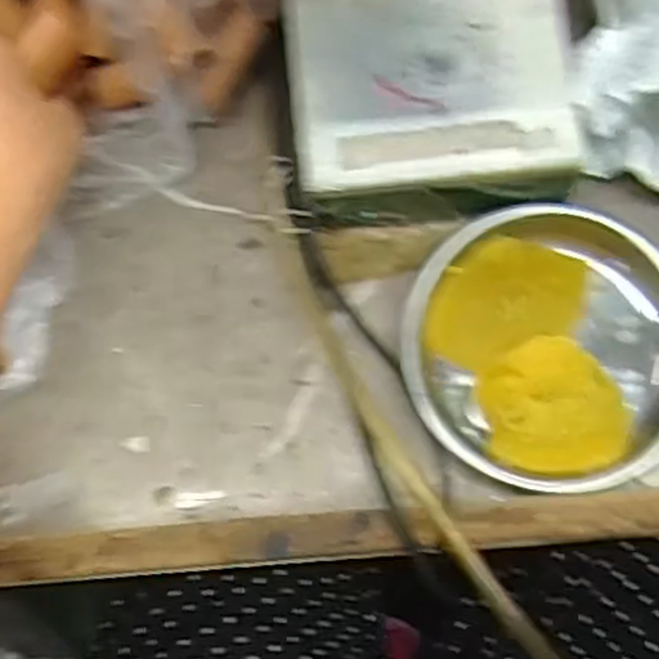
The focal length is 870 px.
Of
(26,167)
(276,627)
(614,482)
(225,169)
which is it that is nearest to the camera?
(26,167)

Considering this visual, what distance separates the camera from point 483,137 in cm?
39.3

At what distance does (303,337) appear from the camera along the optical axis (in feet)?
1.370

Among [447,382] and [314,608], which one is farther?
[314,608]

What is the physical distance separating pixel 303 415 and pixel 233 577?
13.1 centimetres

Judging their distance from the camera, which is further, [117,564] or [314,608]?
[314,608]

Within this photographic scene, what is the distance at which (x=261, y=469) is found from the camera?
0.401m

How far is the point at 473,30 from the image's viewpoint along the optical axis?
405 mm

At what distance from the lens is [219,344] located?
41.6cm

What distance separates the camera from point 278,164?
0.423 metres

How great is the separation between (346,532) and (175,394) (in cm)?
10.5

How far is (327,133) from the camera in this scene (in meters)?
0.392

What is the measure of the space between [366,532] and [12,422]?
0.169 meters

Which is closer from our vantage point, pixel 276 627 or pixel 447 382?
pixel 447 382

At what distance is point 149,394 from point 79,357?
0.038 m

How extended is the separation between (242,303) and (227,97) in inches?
4.06

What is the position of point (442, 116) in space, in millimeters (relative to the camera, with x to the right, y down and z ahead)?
(50, -94, 395)

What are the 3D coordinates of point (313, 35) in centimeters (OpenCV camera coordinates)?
(-0.8, -13.3, 40.4)

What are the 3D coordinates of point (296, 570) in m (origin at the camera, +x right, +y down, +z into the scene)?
(-0.019, 0.141, 0.501)

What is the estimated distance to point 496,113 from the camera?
1.298ft

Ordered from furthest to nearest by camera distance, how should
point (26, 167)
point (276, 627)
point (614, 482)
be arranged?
point (276, 627)
point (614, 482)
point (26, 167)

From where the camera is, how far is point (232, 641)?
466 millimetres

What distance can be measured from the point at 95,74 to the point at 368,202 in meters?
0.147
